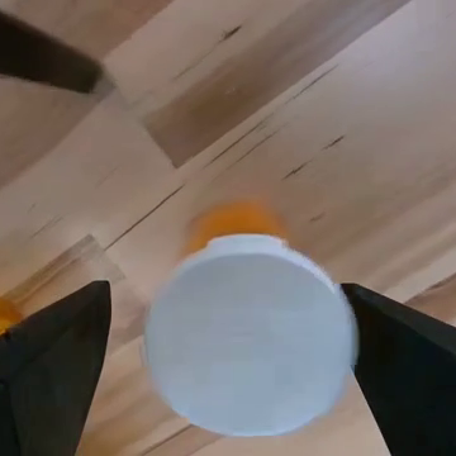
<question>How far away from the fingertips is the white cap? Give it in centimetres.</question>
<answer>About 2.0 centimetres.</answer>
